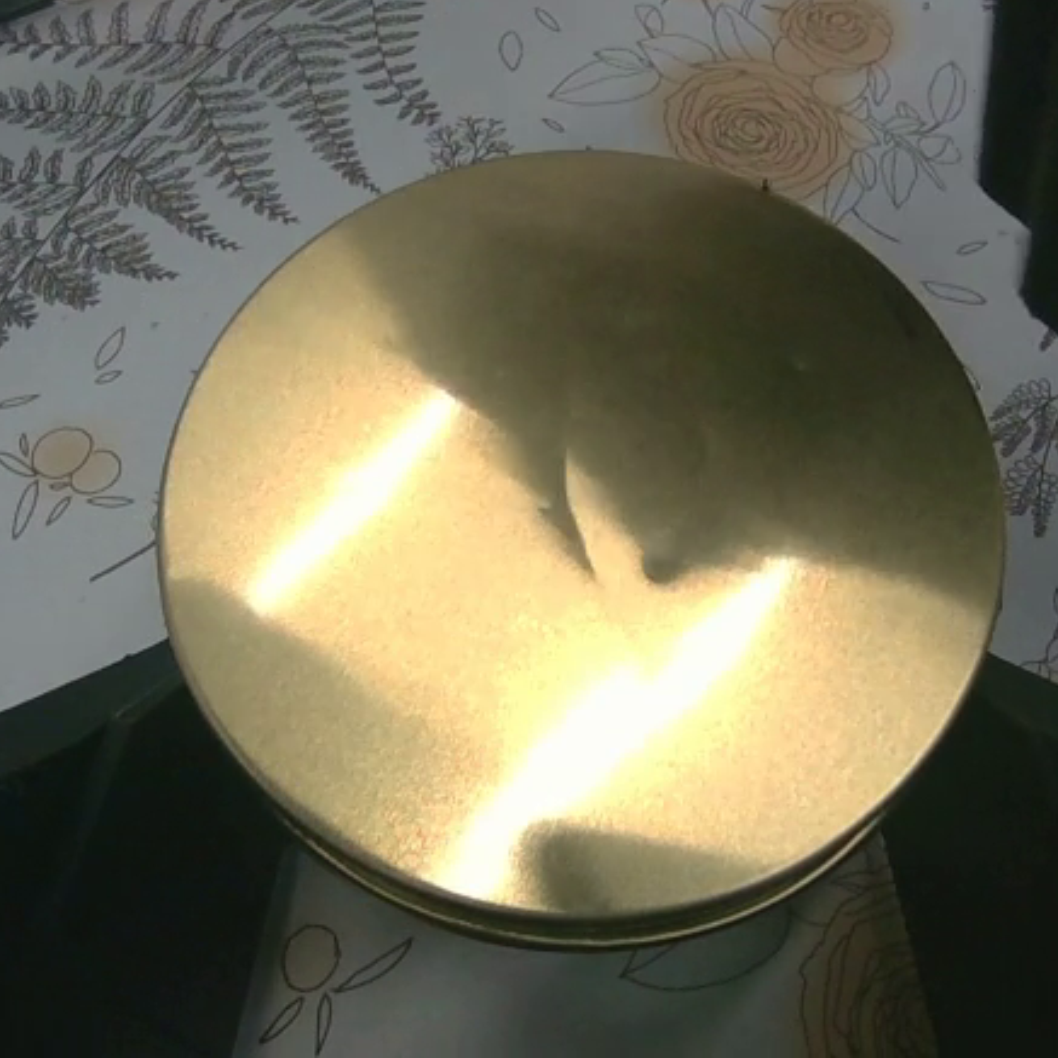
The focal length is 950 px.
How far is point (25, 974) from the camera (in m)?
0.072
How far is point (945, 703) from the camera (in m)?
0.084
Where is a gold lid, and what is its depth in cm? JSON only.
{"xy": [582, 538], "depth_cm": 8.8}
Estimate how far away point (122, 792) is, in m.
0.086
